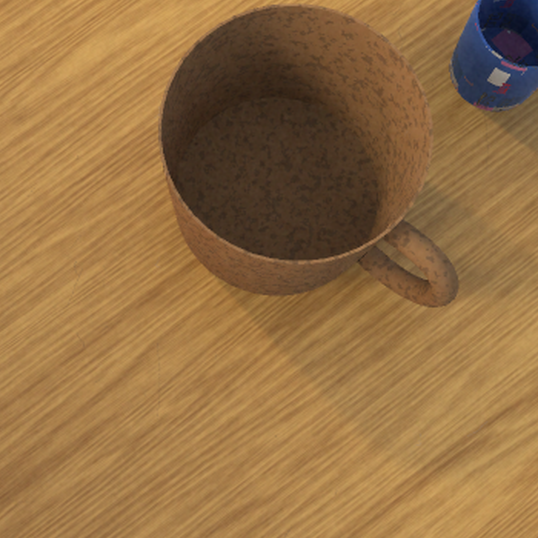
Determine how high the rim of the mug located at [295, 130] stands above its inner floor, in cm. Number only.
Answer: 7.5
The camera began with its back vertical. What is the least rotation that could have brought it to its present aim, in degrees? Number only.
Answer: 76
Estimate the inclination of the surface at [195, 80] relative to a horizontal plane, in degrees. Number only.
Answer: 86
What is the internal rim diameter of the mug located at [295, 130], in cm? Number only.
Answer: 9.3
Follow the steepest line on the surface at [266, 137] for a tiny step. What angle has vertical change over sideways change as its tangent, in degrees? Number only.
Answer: 0
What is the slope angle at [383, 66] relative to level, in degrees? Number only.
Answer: 87
